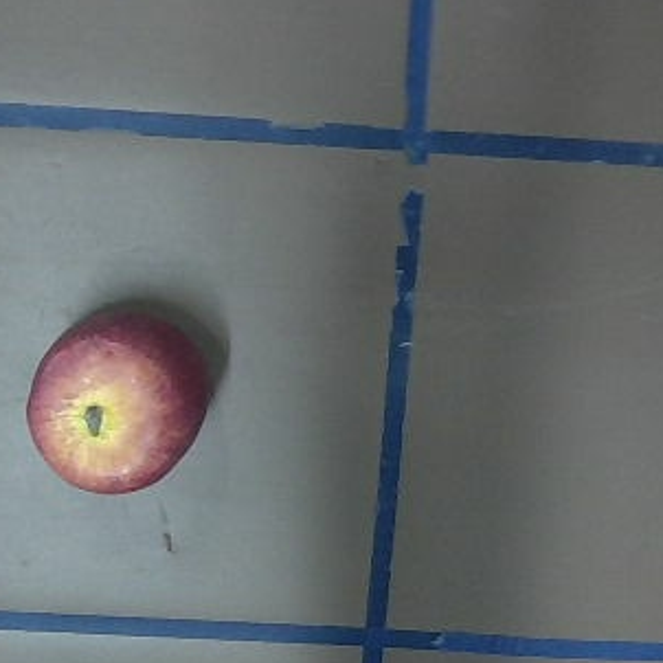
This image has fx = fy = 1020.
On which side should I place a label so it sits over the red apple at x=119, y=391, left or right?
left
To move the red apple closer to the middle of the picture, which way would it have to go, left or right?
right
